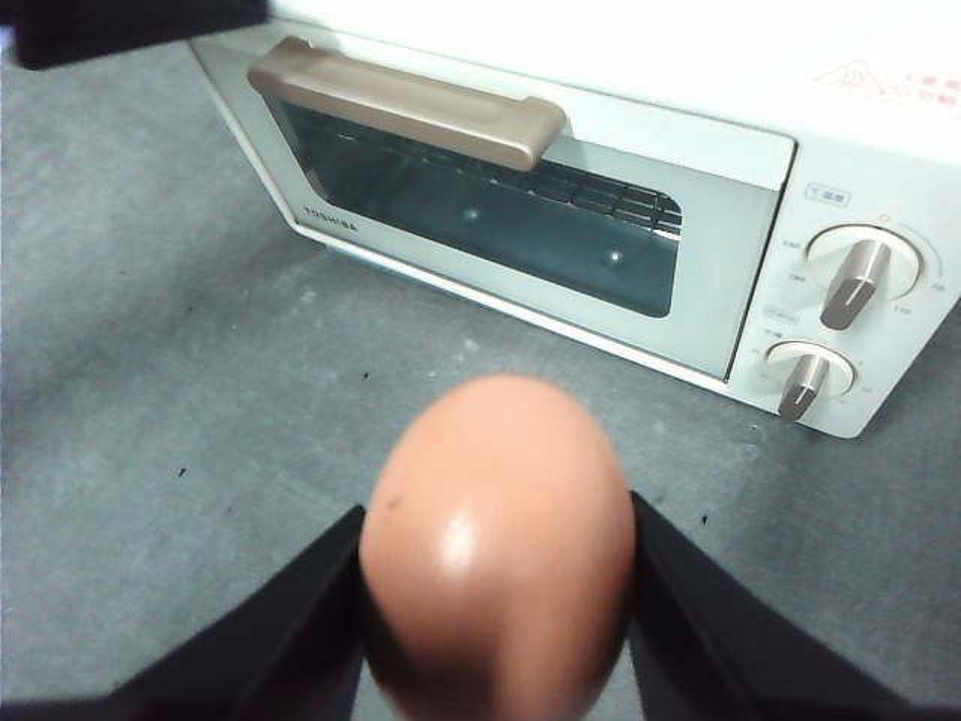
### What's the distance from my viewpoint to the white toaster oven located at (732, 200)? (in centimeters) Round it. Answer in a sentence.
Measured from the camera, the white toaster oven located at (732, 200) is 24 cm away.

